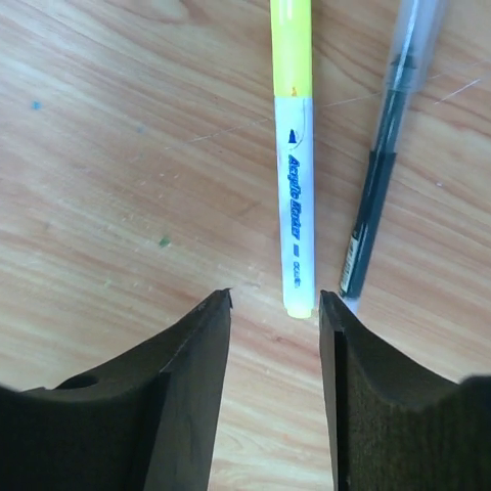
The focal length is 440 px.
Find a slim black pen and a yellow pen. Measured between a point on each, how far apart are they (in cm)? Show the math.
Slim black pen: pixel (427, 25), depth ~ 14.2 cm
Yellow pen: pixel (294, 169), depth ~ 15.6 cm
Offset in the image plane ~ 6.2 cm
Depth offset = 15.6 - 14.2 = 1.4 cm
Distance = sqrt(offset in the image plane**2 + depth offset**2) = sqrt(6.2**2 + 1.4**2) = 6.4 cm
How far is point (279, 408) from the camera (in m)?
0.234
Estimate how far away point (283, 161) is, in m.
0.155
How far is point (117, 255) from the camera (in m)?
0.182
